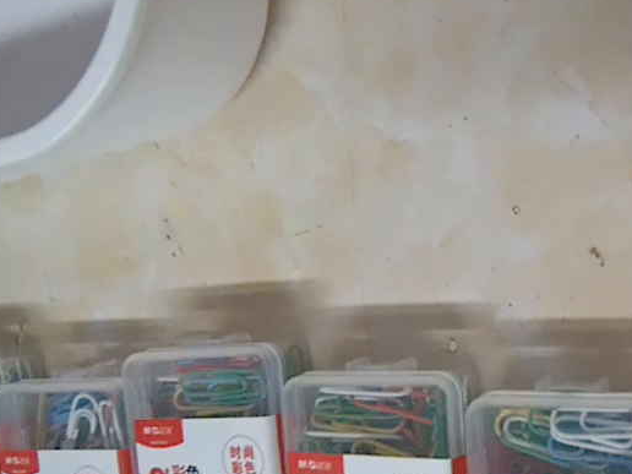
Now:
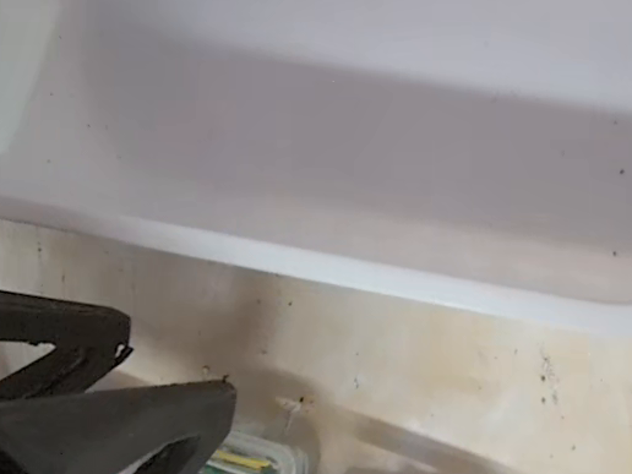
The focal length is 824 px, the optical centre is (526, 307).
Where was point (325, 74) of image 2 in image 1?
out of view
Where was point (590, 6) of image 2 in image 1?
out of view
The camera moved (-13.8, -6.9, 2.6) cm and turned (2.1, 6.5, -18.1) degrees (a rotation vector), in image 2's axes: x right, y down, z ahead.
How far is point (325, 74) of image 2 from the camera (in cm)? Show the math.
In image 1: out of view, so can't triangulate
Depth by eye ≈ 24.1 cm
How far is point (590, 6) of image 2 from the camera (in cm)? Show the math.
In image 1: out of view, so can't triangulate
Depth by eye ≈ 22.4 cm
